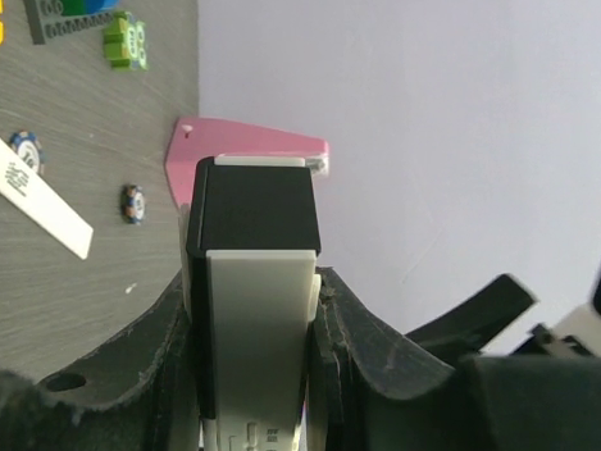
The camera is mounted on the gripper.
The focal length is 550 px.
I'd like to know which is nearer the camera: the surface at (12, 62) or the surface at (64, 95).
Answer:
the surface at (12, 62)
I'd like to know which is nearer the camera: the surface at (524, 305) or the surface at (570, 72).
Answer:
the surface at (524, 305)
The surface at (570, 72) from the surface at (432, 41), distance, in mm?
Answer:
215 mm
